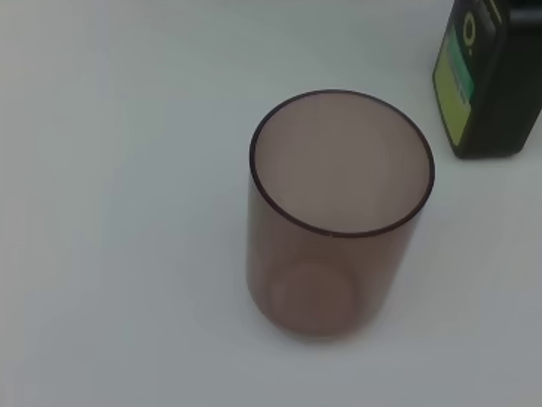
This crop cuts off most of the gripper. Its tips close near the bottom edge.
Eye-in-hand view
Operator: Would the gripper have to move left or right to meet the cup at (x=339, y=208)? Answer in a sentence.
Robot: Compared with the jaws, the cup at (x=339, y=208) is off to the right.
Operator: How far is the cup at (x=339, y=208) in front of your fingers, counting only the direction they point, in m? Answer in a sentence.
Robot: The axial distance from the jaws to the cup at (x=339, y=208) is 0.261 meters.
